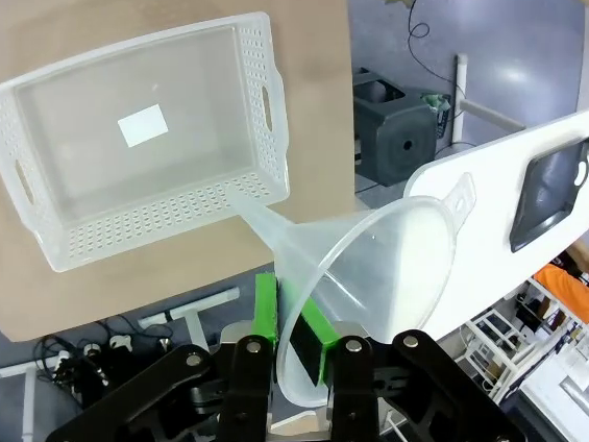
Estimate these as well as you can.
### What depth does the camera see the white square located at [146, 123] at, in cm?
41.1 cm

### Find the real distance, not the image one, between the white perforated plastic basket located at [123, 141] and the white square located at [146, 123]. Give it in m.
0.034 m

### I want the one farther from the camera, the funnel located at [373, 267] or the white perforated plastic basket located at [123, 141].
the white perforated plastic basket

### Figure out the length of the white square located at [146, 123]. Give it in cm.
5.0 cm

